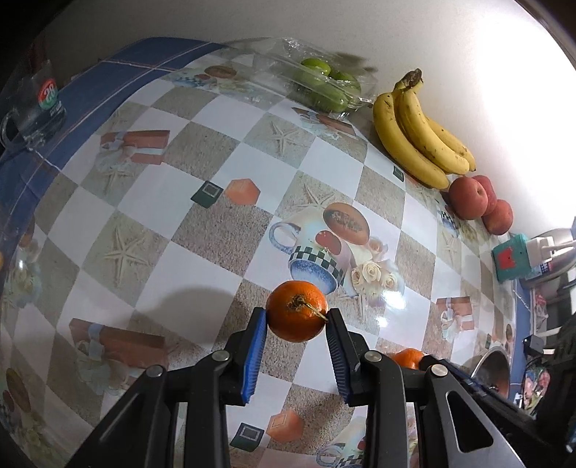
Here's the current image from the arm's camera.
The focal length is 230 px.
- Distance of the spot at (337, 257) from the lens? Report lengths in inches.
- Roughly 7.8 in.
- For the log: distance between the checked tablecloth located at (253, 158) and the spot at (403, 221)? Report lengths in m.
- The distance is about 0.182 m.
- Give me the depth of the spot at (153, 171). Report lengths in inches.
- I'd estimate 7.0 in.
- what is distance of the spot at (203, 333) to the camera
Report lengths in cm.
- About 14.2 cm.
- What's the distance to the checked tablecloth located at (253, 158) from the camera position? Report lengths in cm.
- 21.4 cm from the camera.
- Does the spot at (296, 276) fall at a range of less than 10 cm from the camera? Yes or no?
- no
